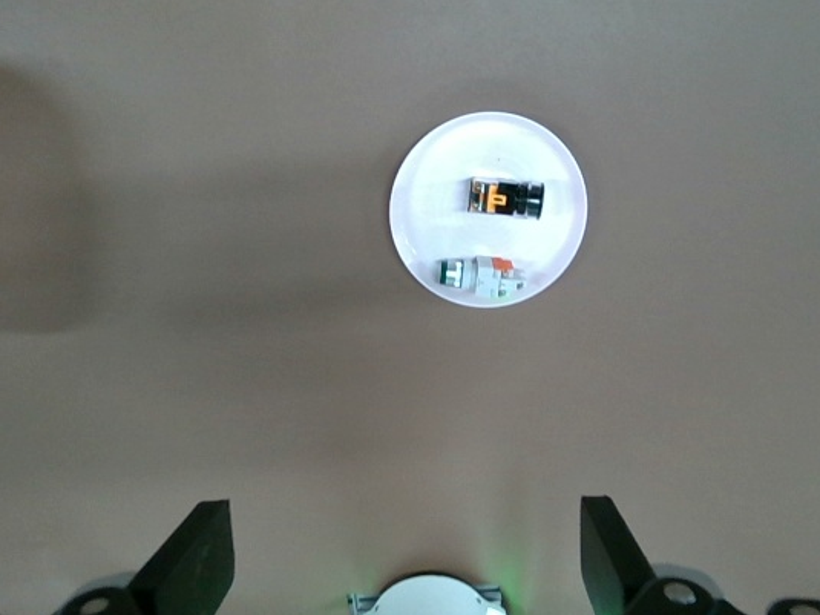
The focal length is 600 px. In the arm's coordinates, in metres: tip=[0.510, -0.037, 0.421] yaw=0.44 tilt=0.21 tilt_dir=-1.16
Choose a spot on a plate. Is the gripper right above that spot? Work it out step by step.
Plate: pixel (436, 229)
Where the gripper would land: (431, 212)
Error right in the picture ≈ 0.004 m
Error up in the picture ≈ -0.017 m
Picture right, in the arm's axes = (cos(yaw), sin(yaw)) = (cos(0.44), sin(0.44)) = (0.905, 0.426)
Picture up, in the arm's axes = (-sin(yaw), cos(yaw)) = (-0.426, 0.905)
Move = error right × picture right + error up × picture up = 0.004 × (0.905, 0.426) + (-0.017) × (-0.426, 0.905) = (0.011, -0.014) m
Target = tip + move = (0.510, -0.037) + (0.011, -0.014) = (0.521, -0.051) m
Length of the move = √(0.011² + (-0.014)²) = 0.018 m
Lined up (within 0.02 m)? 0.018 < 0.02, so yes
